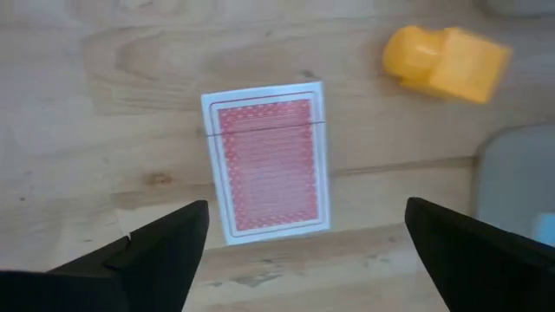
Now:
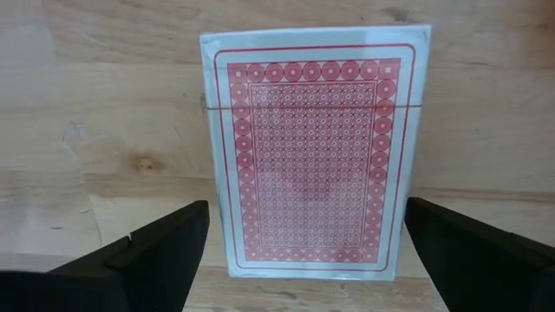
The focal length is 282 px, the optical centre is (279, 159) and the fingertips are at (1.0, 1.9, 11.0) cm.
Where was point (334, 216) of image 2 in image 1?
[288, 192]
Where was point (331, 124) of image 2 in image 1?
[279, 136]
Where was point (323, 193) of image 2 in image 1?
[280, 178]
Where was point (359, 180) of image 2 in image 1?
[299, 167]
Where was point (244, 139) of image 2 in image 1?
[230, 151]
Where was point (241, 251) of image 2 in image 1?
[233, 225]
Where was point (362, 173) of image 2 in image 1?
[300, 163]
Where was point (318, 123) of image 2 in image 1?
[272, 137]
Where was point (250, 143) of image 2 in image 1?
[234, 153]
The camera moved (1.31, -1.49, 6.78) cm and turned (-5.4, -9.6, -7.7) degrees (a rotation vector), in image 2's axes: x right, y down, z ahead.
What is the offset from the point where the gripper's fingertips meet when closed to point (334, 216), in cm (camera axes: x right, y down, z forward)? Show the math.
Match in image 1: (288, 192)
Lens distortion: small
Without the rotation = (288, 192) rotated by (5.4, 9.6, 7.7) degrees = (333, 170)
Parallax in y = 170 - 216 = -46 px
Pixels from centre = 170 - 159 = 11 px
Depth = (focal length × move down - pixels from centre × move ahead) / parallax = (282 × (-1.49) - 11 × 6.78) / (-46) = (-420.18 - 74.58) / (-46) = -494.76 / (-46) = 10.8 cm
Right of the camera = (x - centre x) × depth / focal length = (334 - 279) × 10.8 / 282 = 2.1 cm
Down from the camera = (y - centre y) × depth / focal length = (216 - 159) × 10.8 / 282 = 2.2 cm
From the fingertips = (right, down, depth) - fingertips = (2.1, 2.2, 10.8) - (1.0, 1.9, 11.0) = (1.1, 0.3, -0.2) cm
If I closed now, would that point be between the fingertips? yes
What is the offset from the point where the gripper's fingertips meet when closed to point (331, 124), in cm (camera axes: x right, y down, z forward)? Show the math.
Match in image 1: (279, 136)
Lens distortion: small
Without the rotation = (279, 136) rotated by (5.4, 9.6, 7.7) degrees = (332, 112)
Parallax in y = 112 - 124 = -12 px
Pixels from centre = 112 - 159 = -47 px
Depth = (focal length × move down - pixels from centre × move ahead) / parallax = (282 × (-1.49) - (-47) × 6.78) / (-12) = (-420.18 - (-318.66)) / (-12) = -101.52 / (-12) = 8.5 cm
Right of the camera = (x - centre x) × depth / focal length = (331 - 279) × 8.5 / 282 = 1.6 cm
Down from the camera = (y - centre y) × depth / focal length = (124 - 159) × 8.5 / 282 = -1.1 cm
From the fingertips = (right, down, depth) - fingertips = (1.6, -1.1, 8.5) - (1.0, 1.9, 11.0) = (0.6, -3.0, -2.5) cm
If I closed now, would that point be between the fingertips? no
